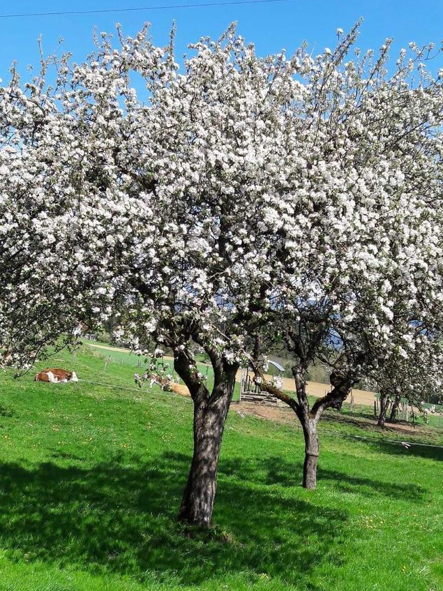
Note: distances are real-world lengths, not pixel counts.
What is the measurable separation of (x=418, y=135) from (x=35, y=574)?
12.2m

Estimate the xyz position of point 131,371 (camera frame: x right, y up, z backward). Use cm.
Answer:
(-882, -745, -4835)

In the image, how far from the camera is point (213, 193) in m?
9.81

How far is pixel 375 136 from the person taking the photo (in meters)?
11.2

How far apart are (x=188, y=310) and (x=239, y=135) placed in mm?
3961

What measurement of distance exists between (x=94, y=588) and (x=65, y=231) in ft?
20.4

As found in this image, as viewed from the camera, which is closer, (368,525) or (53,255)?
(53,255)

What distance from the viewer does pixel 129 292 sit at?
31.1 feet

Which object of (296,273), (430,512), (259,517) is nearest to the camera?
(296,273)

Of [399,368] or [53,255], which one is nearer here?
[53,255]

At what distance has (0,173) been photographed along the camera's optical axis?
9.91m

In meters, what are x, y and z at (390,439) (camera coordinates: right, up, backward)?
(12.74, -10.89, -37.39)

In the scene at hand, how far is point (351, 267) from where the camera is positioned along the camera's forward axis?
8699mm

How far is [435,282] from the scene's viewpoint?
906 centimetres

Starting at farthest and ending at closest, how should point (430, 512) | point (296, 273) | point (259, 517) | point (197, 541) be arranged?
point (430, 512), point (259, 517), point (197, 541), point (296, 273)

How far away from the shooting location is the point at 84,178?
10229 mm

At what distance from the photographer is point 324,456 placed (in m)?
26.7

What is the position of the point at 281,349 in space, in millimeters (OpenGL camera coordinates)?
(2024, -1834, -16660)

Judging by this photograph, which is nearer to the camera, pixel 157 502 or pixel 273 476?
pixel 157 502

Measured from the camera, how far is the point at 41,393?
92.5 feet

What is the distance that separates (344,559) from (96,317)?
24.5 feet

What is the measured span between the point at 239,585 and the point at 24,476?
750cm

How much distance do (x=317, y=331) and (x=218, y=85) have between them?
242 inches
